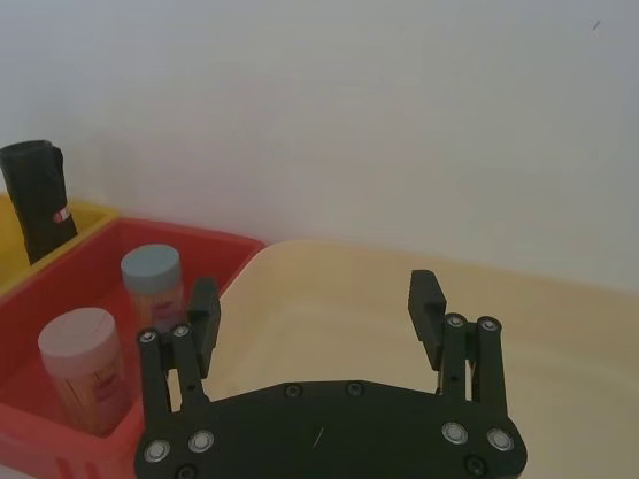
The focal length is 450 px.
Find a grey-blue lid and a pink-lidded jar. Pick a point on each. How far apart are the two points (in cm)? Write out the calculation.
Grey-blue lid: at (149, 267), depth ≈ 38.2 cm
Pink-lidded jar: at (81, 352), depth ≈ 29.4 cm
Offset in the image plane ≈ 4.7 cm
Depth offset = 38.2 - 29.4 = 8.8 cm
Total distance = sqrt(offset in the image plane^2 + depth offset^2) = sqrt(4.7^2 + 8.8^2) = 10.0 cm
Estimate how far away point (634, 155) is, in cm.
32.0
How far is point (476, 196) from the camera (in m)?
0.377
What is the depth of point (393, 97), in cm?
36.7
